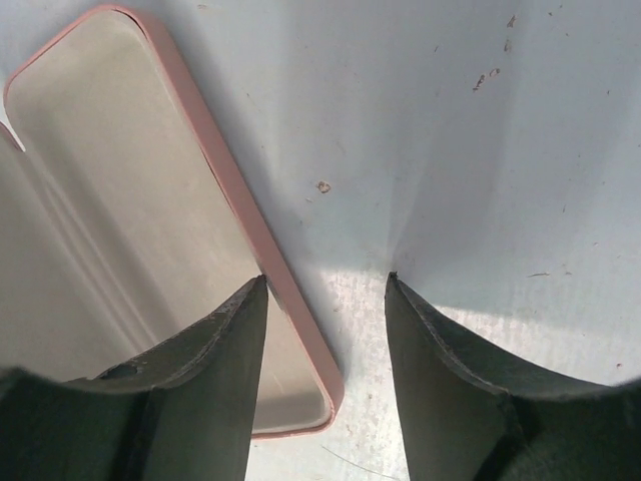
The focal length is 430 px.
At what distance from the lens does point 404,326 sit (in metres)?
0.118

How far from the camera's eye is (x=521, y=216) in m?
0.128

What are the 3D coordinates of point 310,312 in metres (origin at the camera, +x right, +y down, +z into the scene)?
(-0.003, 0.027, 0.165)

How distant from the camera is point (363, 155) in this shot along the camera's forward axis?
13.6cm

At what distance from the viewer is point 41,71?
0.152 m

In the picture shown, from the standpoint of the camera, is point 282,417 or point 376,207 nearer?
point 376,207

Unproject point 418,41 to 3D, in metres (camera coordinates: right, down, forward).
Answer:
(0.027, -0.055, 0.119)

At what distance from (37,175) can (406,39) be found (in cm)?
14.0

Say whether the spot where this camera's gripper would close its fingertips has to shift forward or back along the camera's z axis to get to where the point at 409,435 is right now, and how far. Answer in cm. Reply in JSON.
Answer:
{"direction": "back", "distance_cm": 3.9}

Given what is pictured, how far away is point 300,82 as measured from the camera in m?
0.133

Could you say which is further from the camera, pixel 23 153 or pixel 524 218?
pixel 23 153

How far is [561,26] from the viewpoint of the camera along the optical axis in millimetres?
107

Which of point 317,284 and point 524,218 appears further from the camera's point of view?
point 317,284

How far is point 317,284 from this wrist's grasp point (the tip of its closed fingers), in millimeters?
10

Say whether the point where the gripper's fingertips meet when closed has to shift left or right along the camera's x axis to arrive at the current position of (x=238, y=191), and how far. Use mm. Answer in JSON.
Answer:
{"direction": "left", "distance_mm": 30}

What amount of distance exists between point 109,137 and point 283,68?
0.232ft

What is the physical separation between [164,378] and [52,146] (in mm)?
131

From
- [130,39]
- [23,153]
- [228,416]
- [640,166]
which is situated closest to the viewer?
[228,416]

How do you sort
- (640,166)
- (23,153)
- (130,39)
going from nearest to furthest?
(640,166)
(130,39)
(23,153)

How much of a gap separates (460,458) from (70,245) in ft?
0.512

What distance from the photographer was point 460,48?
11.6cm

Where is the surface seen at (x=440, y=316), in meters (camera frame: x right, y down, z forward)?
(0.030, 0.019, 0.109)

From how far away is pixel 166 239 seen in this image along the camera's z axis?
167 mm

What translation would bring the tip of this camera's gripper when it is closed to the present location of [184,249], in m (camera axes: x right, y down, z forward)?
(-0.054, -0.014, 0.017)

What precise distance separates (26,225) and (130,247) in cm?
3.5

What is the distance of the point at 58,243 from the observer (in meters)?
0.163

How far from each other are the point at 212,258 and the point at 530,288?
11.2 cm
